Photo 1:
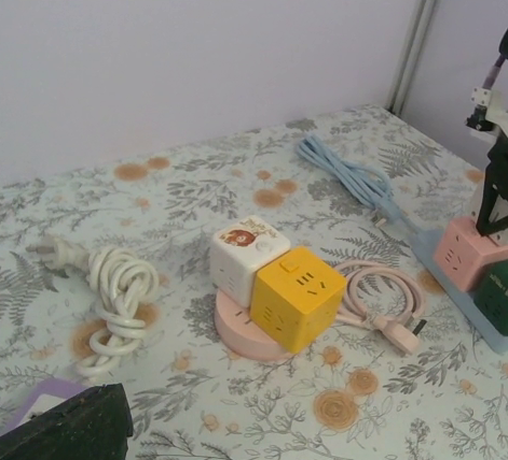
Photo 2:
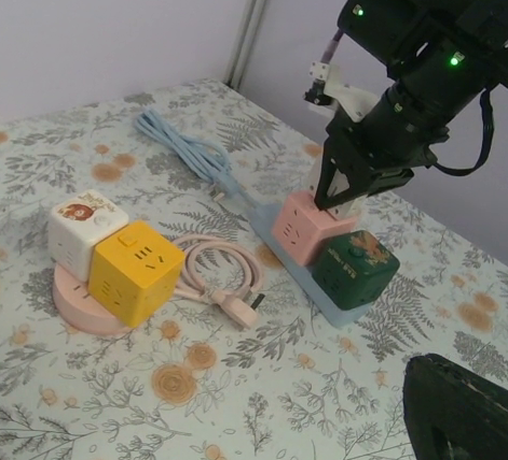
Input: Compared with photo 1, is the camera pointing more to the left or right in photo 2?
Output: right
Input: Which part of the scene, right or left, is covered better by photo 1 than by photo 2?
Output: left
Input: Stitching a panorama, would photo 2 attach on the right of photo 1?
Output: yes
